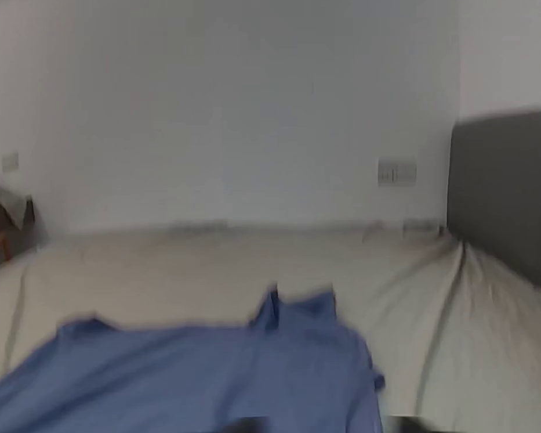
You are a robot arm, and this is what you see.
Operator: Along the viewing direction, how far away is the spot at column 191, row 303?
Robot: Approximately 73.5 cm.
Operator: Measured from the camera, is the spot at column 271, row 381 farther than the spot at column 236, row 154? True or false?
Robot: False.
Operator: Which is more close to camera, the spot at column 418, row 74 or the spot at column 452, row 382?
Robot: The spot at column 452, row 382.
